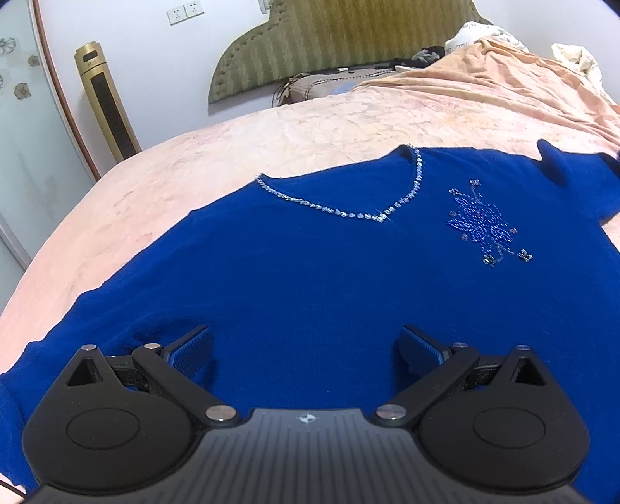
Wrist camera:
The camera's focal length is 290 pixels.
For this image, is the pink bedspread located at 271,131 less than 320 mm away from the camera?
nope
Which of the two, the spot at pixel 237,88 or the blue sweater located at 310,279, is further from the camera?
the spot at pixel 237,88
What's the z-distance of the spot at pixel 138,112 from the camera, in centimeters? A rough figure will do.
roughly 113 cm
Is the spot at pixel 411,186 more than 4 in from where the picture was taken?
yep
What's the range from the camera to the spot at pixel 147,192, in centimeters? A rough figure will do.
roughly 37 cm
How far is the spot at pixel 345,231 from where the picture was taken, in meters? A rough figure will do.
roughly 0.21 m
